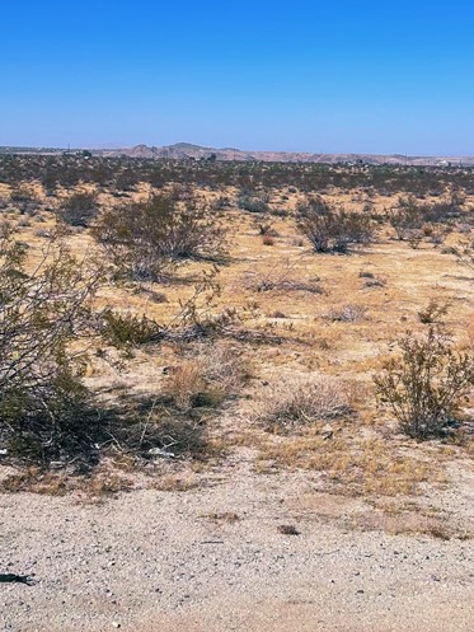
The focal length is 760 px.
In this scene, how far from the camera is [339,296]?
49.0 feet

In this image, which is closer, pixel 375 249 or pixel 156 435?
pixel 156 435

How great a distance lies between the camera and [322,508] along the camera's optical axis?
20.4ft

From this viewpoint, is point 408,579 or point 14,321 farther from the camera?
point 14,321

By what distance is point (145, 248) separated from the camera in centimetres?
1714

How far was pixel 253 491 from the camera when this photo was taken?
6501mm

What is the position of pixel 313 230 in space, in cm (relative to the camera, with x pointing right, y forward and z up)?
(226, 2226, 255)

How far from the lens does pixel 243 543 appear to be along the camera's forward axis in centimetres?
560

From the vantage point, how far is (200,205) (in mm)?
33935

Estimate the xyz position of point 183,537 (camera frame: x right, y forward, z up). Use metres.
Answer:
(-0.38, 5.67, -1.55)

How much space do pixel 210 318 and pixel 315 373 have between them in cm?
296

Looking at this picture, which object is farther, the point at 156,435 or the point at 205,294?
the point at 205,294

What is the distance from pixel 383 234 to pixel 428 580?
21605mm

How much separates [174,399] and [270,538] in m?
3.07

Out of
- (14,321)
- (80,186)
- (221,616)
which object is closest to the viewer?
(221,616)

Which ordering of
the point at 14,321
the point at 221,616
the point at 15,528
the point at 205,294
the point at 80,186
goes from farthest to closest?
1. the point at 80,186
2. the point at 205,294
3. the point at 14,321
4. the point at 15,528
5. the point at 221,616

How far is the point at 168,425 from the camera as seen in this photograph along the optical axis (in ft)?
25.7

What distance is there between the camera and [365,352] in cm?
1087

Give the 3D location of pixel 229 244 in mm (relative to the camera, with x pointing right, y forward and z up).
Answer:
(-225, 22495, 2154)

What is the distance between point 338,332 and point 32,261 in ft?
30.2

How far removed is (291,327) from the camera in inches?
481

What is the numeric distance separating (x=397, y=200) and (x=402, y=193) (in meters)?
3.68

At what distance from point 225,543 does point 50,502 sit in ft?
4.86
